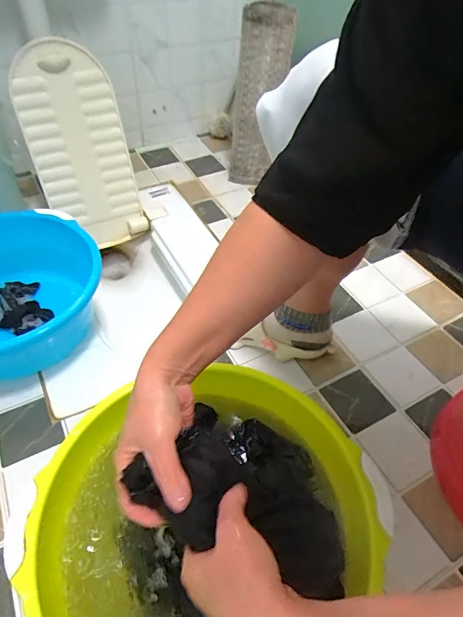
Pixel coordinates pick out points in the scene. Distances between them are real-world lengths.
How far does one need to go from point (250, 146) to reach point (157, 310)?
1.638 feet

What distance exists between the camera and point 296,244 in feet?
1.111

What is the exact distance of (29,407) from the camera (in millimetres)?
650

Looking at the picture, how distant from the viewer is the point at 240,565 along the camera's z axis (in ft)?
0.854

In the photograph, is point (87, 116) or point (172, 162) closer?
point (87, 116)

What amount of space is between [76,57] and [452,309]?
0.981m

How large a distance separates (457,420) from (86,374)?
62.4 centimetres

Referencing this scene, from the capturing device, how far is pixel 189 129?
50.14 inches

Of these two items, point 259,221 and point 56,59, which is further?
point 56,59

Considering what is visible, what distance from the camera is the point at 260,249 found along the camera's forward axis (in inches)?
13.40

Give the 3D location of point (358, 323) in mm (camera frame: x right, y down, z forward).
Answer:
(253, 30, 795)

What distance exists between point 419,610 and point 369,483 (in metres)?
0.226

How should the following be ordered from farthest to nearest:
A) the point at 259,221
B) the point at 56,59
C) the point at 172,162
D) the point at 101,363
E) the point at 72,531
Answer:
the point at 172,162
the point at 56,59
the point at 101,363
the point at 72,531
the point at 259,221

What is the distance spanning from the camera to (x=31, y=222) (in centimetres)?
78.2

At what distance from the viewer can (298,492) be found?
17.76 inches

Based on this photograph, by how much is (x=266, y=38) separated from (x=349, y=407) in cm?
87.0

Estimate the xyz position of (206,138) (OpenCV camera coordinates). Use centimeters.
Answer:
(-8.0, -55.3, 129.8)

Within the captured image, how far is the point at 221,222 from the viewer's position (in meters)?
1.009

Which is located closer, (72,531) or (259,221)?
(259,221)

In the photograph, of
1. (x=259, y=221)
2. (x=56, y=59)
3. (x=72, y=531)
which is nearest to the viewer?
(x=259, y=221)

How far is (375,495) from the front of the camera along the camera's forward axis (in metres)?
0.436

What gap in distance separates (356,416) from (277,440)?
7.97 inches

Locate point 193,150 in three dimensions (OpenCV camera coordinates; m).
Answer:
(-0.127, -0.524, 1.321)
